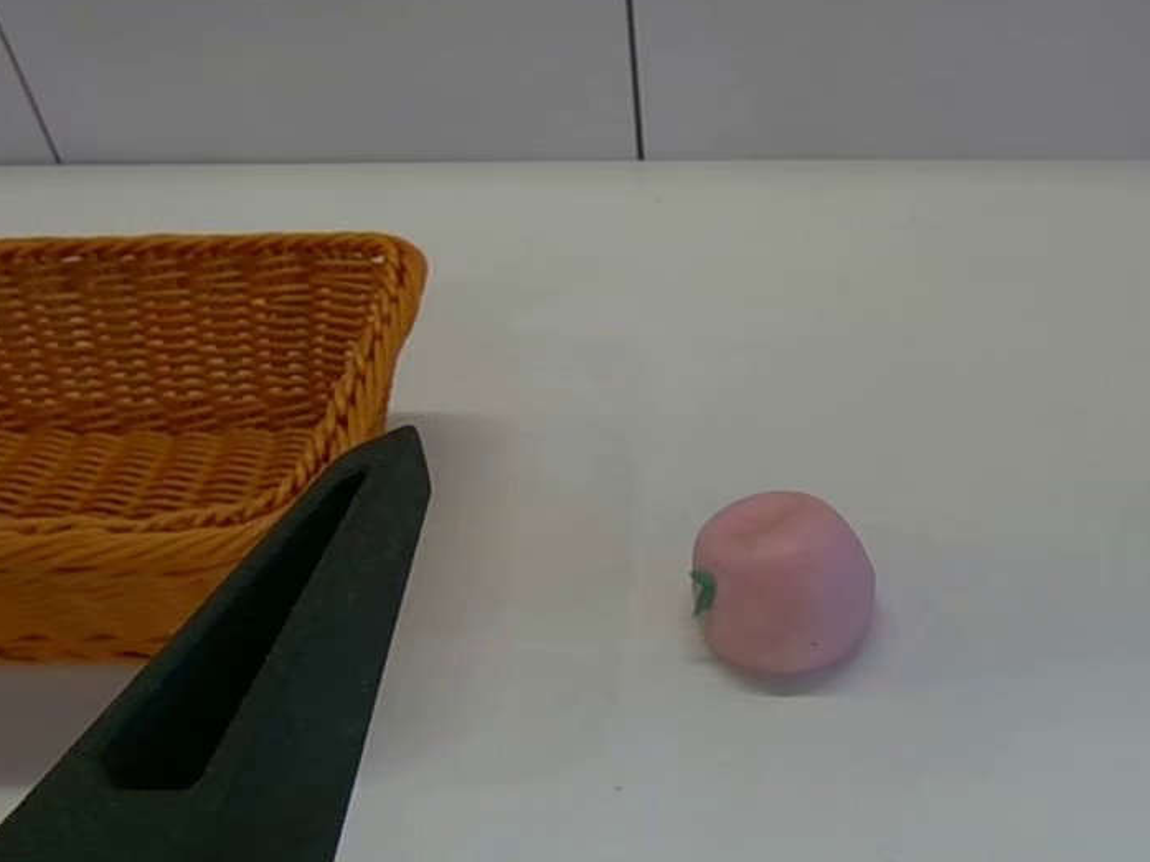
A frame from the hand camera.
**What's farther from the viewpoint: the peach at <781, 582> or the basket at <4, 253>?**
basket

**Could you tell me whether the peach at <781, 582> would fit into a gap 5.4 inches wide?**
Yes

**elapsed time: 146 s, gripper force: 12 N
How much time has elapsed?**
146 s

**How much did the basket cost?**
Can't tell from the photo

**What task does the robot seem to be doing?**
Probably putting the fruit in the basket

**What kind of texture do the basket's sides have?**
A woven, wicker-like texture

